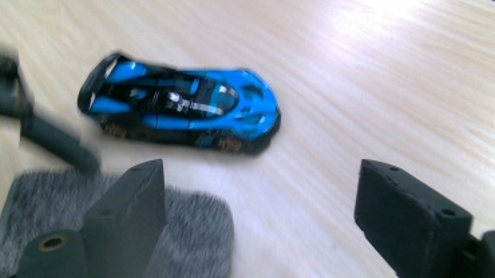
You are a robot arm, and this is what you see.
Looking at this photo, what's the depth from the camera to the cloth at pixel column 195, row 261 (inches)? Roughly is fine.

6 inches.

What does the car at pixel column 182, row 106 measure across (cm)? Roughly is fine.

6 centimeters.

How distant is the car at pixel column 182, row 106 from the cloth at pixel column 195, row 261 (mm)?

110 millimeters.

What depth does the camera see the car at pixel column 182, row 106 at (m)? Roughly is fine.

0.21 meters.

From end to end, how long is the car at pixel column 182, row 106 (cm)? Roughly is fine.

15 centimeters.

